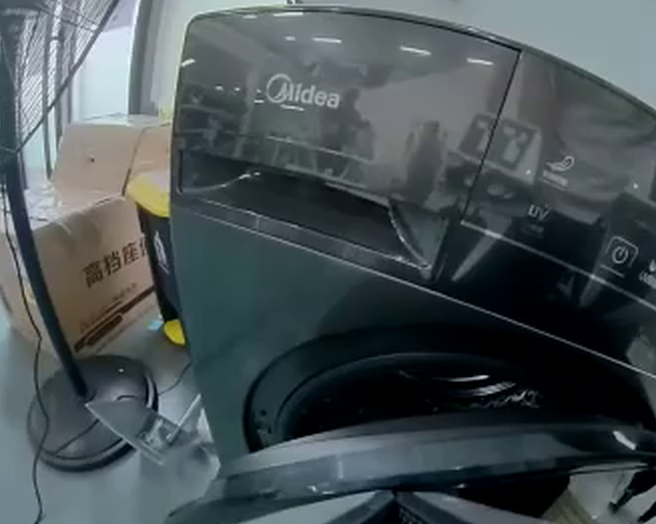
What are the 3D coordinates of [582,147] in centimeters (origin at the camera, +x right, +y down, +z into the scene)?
(11.6, -6.3, 11.7)

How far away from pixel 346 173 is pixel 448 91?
2.60 inches

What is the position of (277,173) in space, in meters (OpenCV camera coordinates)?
(-0.030, -0.052, 0.186)

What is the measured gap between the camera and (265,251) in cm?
20.8

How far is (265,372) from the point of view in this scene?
26.0 cm

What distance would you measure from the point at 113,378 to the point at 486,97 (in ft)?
3.507

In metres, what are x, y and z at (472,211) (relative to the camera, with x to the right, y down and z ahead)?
(0.072, -0.028, 0.147)

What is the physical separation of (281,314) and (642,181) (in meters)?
0.236

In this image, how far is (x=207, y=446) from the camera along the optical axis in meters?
0.676

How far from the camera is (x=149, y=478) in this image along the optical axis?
58.8 centimetres

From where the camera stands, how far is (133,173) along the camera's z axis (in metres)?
0.933

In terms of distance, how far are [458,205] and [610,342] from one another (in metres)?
0.125

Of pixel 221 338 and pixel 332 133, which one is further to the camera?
pixel 221 338

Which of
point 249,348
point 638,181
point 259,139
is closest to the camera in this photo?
point 638,181

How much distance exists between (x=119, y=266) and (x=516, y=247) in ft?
3.829

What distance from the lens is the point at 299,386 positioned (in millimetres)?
252

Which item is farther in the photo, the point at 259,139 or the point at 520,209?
the point at 259,139

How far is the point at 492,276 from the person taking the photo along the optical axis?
15.0cm

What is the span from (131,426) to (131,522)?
0.240 m

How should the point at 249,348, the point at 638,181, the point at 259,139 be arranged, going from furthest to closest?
the point at 249,348, the point at 259,139, the point at 638,181

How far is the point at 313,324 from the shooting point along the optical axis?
0.214 m

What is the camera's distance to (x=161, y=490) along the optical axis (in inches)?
22.26
